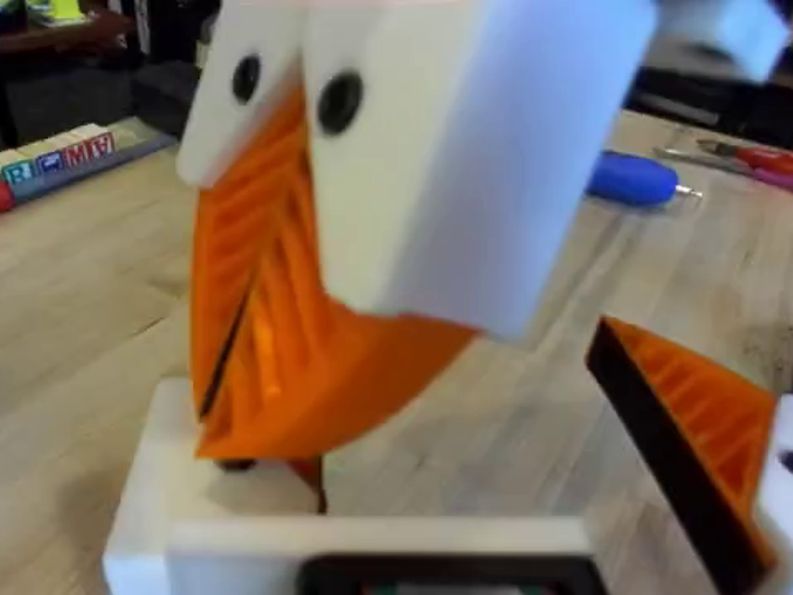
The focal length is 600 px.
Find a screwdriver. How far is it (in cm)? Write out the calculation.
Location: (633, 180)
Edges: (641, 205), (652, 161)
Apparent span = √((652 - 641)² + (205 - 161)²) = 45 px
Physical span ≈ 4.3 cm
Depth = focal length · physical span / apparent span = 600 · 4.3 / 45 = 57.3 cm
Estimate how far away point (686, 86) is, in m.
1.517
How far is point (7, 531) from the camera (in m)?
0.302
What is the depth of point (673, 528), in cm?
32.4
